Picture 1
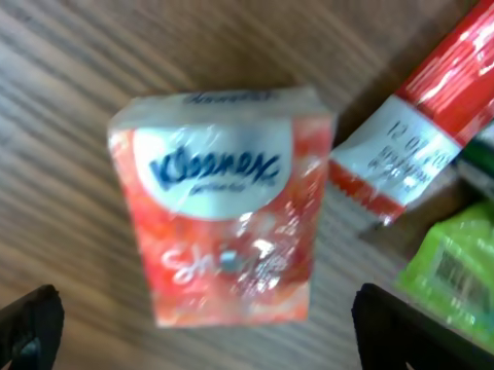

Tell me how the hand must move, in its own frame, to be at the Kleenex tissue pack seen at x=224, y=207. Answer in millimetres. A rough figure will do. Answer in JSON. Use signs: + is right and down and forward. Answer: {"right_mm": 5, "down_mm": -30, "forward_mm": 3}
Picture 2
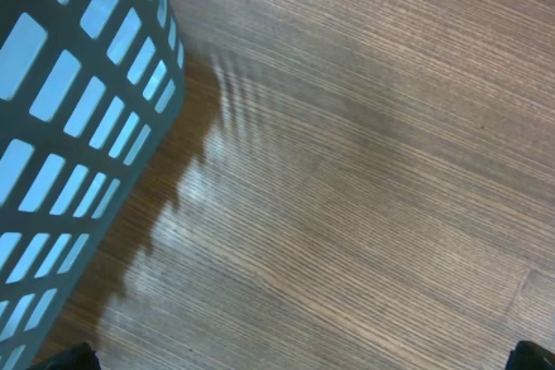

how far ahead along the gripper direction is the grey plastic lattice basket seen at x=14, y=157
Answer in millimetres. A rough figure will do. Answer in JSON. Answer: {"value_mm": 69}
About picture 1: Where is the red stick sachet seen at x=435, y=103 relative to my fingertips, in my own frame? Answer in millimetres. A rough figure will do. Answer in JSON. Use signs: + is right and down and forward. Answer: {"right_mm": 63, "down_mm": -53, "forward_mm": 21}
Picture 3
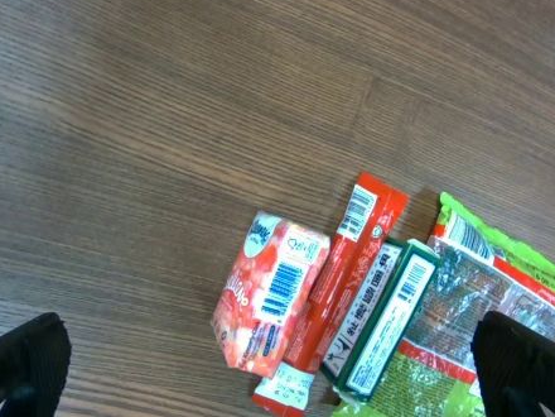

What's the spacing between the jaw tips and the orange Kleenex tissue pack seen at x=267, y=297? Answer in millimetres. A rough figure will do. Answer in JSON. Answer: {"value_mm": 96}
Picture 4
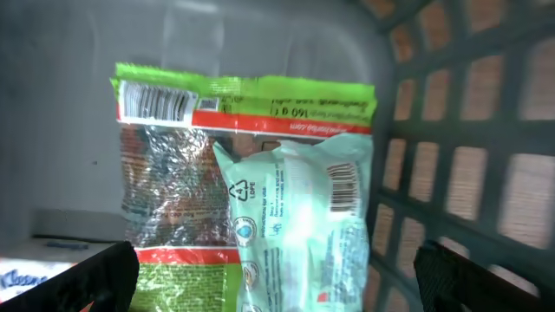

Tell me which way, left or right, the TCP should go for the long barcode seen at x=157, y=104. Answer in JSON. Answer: {"value": "left"}
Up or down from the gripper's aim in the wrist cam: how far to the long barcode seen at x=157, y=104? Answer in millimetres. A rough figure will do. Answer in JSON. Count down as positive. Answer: {"down_mm": -31}
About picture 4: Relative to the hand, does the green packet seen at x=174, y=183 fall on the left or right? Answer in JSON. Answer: {"value": "left"}
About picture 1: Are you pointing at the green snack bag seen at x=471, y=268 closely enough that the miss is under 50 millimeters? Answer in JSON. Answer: {"value": false}
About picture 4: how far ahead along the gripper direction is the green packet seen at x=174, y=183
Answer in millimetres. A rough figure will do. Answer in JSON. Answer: {"value_mm": 62}
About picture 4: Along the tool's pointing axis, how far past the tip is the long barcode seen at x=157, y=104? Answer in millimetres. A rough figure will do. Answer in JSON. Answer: {"value_mm": 77}
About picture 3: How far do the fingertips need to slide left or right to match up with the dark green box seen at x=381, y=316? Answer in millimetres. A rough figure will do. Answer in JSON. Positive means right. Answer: {"right_mm": 61}
